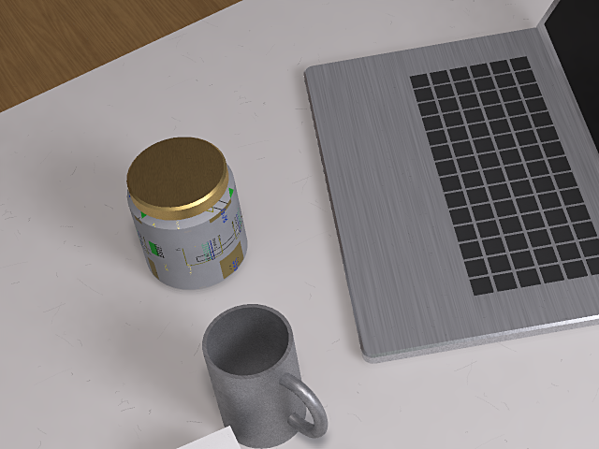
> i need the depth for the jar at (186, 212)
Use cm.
95.7 centimetres, roughly.
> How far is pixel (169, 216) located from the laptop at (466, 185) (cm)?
Roughly 26.4 centimetres in a straight line.
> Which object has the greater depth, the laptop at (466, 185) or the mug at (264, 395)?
The laptop, I'd say.
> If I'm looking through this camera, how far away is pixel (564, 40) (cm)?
Somewhere near 113.1 centimetres.
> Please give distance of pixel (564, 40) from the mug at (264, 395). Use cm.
Just about 47.3 centimetres.
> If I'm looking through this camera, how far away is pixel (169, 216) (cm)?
It's 95.8 centimetres away.
